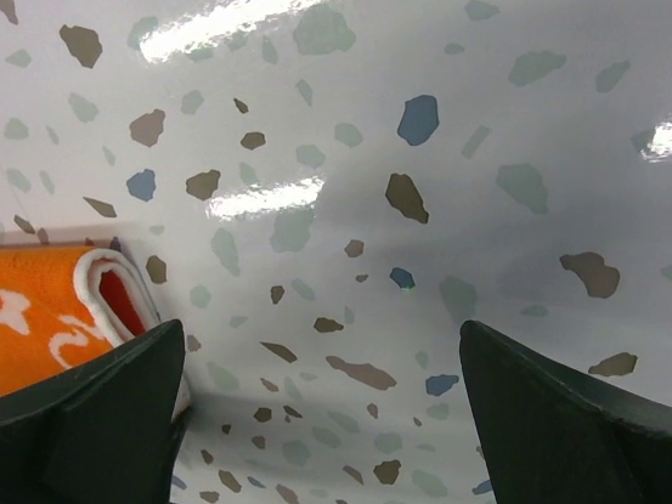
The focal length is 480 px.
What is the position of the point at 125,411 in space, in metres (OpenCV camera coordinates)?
(-0.046, 0.035, 0.102)

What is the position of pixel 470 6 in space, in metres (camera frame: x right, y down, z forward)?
(0.036, -0.066, 0.131)

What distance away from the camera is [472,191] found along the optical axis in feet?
0.502

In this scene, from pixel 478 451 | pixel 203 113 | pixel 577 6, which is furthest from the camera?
pixel 478 451

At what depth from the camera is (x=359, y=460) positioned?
23.0cm

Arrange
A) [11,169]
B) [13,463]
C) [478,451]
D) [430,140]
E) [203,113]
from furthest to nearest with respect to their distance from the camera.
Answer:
[11,169], [478,451], [203,113], [430,140], [13,463]

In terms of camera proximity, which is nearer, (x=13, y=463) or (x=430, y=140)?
(x=13, y=463)

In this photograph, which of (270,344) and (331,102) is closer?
(331,102)

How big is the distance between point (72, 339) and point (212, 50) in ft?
0.540

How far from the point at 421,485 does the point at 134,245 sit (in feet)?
0.578

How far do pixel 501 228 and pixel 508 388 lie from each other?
61 millimetres

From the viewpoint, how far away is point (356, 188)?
0.548 ft

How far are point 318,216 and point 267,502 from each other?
19.3 centimetres

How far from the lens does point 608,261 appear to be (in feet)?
0.482

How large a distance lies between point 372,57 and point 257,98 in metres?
0.043

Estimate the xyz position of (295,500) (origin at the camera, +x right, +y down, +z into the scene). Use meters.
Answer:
(-0.023, 0.143, 0.266)

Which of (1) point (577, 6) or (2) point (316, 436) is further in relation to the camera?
(2) point (316, 436)

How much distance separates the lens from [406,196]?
0.162 meters

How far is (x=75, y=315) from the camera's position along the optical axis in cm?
21.5

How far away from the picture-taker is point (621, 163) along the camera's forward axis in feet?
0.440

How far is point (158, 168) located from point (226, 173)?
0.108ft

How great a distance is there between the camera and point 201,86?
172mm

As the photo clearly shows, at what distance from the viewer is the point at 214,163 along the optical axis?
184 millimetres
